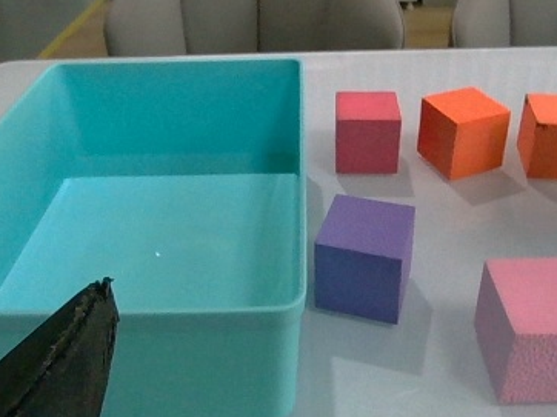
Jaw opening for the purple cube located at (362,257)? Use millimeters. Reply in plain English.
The physical width of the purple cube located at (362,257) comes out to 61 millimeters.
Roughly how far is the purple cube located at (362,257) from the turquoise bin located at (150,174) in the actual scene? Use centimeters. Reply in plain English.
The Euclidean distance from the purple cube located at (362,257) to the turquoise bin located at (150,174) measures 26.7 centimeters.
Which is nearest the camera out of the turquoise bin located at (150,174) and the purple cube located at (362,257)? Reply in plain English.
Out of the turquoise bin located at (150,174) and the purple cube located at (362,257), closest to the camera is the purple cube.
